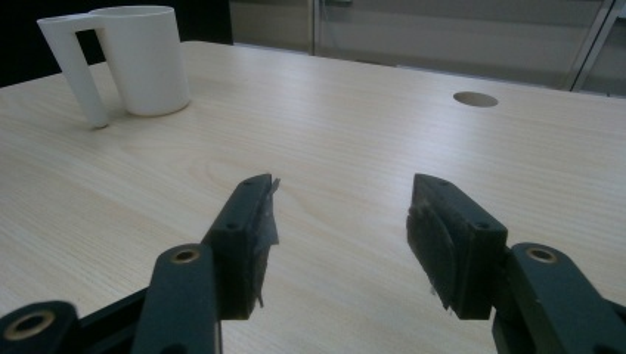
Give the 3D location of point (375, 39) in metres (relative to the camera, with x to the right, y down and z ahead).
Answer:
(0.324, -0.704, 1.637)

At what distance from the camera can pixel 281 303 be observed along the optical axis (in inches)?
6.23

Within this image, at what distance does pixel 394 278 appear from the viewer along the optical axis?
171 mm

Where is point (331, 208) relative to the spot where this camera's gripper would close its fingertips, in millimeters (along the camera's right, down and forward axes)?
(4, 15, 105)

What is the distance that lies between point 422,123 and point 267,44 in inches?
69.20

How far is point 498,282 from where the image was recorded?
0.069m

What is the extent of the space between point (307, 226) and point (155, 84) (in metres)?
0.232

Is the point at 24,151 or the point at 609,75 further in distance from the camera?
the point at 609,75

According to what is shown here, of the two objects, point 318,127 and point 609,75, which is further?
point 609,75

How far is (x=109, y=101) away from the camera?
37.7cm

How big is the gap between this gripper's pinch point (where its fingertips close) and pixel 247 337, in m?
0.083

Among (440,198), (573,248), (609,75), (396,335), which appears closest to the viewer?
(440,198)

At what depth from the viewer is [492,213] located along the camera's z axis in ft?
0.697

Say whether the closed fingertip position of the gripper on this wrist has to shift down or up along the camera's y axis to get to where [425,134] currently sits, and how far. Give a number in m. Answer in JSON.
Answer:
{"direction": "up", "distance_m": 0.046}

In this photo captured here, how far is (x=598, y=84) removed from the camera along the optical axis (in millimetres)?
1279

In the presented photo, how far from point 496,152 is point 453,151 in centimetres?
3.7

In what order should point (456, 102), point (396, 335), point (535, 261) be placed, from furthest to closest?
point (456, 102) > point (396, 335) > point (535, 261)

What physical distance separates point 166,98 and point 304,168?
184 mm

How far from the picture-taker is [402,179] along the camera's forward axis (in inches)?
9.65

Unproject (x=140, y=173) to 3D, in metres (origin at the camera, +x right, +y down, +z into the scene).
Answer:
(-0.135, -0.003, 0.252)

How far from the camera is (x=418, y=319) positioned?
0.151 m

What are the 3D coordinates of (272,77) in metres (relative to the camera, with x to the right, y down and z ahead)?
(-0.056, -0.139, 0.450)

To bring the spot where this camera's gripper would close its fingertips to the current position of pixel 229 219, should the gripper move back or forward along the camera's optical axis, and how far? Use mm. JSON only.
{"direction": "back", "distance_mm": 36}

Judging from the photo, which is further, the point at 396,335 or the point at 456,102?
the point at 456,102

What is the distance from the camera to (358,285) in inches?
6.57

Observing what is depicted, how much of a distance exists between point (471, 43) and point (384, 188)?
1501 mm

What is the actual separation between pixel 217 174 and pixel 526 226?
8.58 inches
